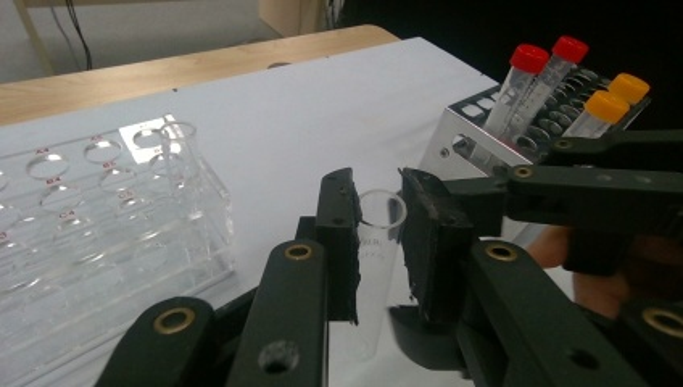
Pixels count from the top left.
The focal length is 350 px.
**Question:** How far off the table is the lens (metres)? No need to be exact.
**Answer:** 0.21

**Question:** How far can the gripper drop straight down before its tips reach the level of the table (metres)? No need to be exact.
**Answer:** 0.13

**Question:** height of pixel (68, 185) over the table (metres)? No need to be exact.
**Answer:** 0.07

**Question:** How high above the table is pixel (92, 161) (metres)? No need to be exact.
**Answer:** 0.07

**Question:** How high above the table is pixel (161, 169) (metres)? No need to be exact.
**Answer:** 0.07

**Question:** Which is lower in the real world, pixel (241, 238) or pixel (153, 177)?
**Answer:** pixel (241, 238)

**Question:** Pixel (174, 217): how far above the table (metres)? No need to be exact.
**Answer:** 0.07

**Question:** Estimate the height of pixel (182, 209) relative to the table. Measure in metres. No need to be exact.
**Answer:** 0.07

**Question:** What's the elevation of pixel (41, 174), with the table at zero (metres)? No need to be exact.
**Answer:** 0.07

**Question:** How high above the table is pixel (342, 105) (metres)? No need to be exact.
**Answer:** 0.00

